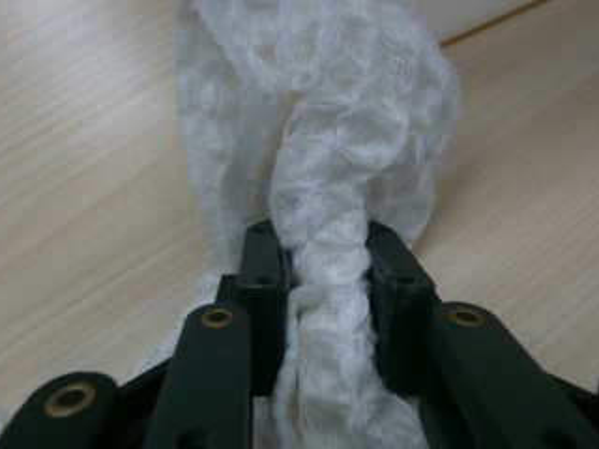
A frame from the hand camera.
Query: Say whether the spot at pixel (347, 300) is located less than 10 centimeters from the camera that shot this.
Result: Yes
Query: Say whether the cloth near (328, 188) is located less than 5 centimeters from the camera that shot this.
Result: No
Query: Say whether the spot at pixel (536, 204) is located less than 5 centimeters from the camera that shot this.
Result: No
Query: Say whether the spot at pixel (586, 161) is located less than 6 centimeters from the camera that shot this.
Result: No
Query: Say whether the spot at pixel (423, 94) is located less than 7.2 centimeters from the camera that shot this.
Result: No
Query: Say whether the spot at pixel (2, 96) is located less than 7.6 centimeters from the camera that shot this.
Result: No
